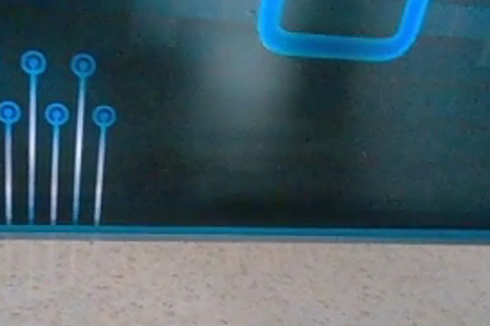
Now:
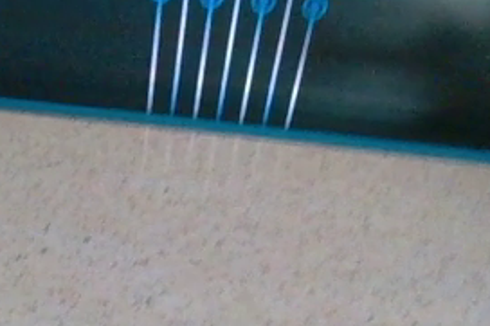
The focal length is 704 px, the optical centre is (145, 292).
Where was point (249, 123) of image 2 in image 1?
[61, 224]
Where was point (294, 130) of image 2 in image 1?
[103, 226]
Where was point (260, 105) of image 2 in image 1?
[68, 207]
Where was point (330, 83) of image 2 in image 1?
[128, 182]
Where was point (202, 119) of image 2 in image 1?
[16, 225]
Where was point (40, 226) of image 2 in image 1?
out of view
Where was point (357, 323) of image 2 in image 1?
out of view
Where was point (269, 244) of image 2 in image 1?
out of view
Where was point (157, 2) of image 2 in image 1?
out of view
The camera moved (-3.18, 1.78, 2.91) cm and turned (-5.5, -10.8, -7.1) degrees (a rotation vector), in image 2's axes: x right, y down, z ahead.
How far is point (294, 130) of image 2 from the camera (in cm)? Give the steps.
Match in image 1: (103, 226)
Lens distortion: small
With the camera's turn undone = (103, 226) rotated by (5.5, 10.8, 7.1) degrees = (249, 160)
Shift in x = 249 - 294 = -45 px
Pixels from centre = 249 - 145 = 104 px
Depth = (focal length * move right - pixels from centre * move ahead) / shift = (704 * (-3.18) - 104 * 2.91) / (-45) = (-2238.72 - 302.64) / (-45) = -2541.36 / (-45) = 56.5 cm
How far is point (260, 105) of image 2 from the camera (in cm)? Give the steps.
Match in image 1: (68, 207)
Lens distortion: small
With the camera's turn undone = (68, 207) rotated by (5.5, 10.8, 7.1) degrees = (216, 137)
Shift in x = 216 - 260 = -44 px
Pixels from centre = 216 - 145 = 71 px
Depth = (focal length * move right - pixels from centre * move ahead) / shift = (704 * (-3.18) - 71 * 2.91) / (-44) = (-2238.72 - 206.61) / (-44) = -2445.33 / (-44) = 55.6 cm
